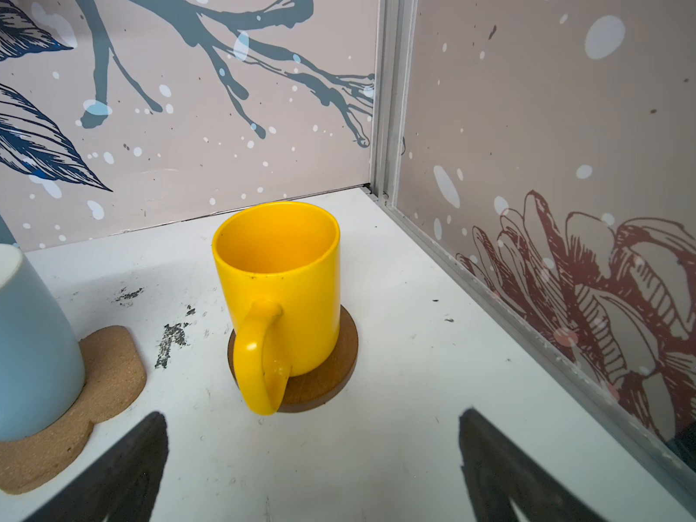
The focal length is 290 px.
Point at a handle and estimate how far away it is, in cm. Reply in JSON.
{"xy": [260, 376], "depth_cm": 14.6}
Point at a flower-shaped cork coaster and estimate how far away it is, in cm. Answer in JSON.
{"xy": [20, 464], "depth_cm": 18.9}
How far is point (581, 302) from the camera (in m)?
0.253
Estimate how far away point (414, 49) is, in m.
0.394
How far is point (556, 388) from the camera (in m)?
0.213
